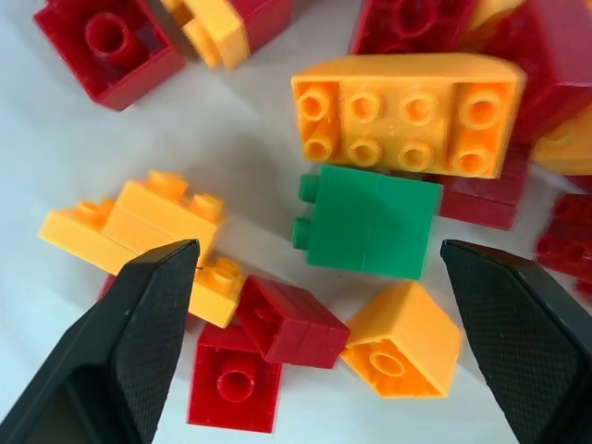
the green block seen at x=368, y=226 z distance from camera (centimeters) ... 11
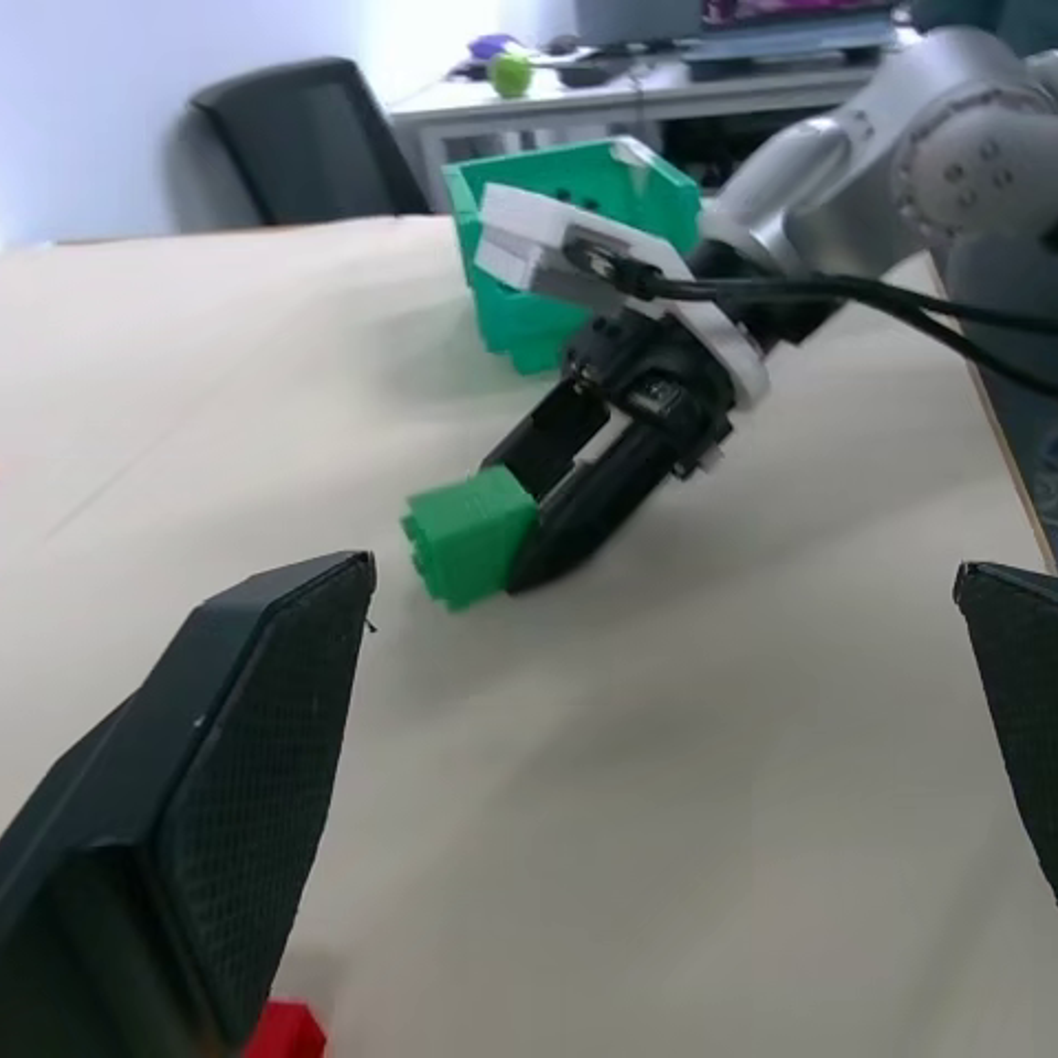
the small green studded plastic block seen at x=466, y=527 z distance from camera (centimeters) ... 29
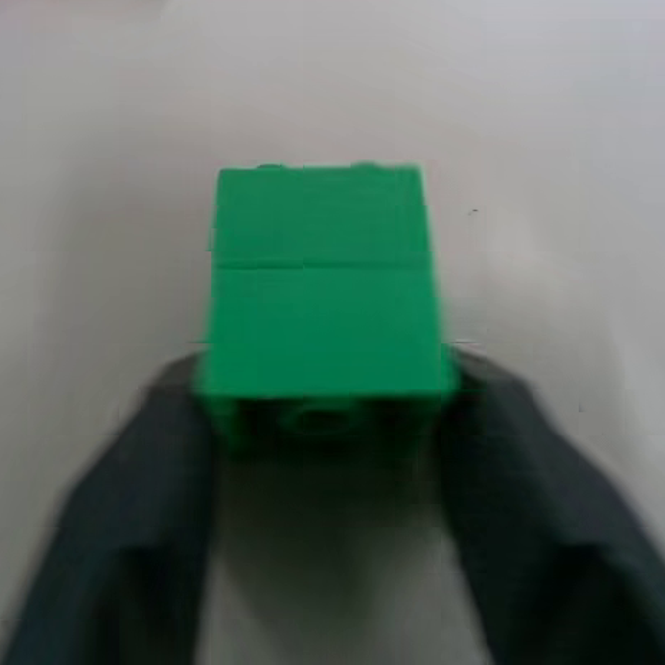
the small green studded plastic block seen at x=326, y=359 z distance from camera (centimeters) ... 7
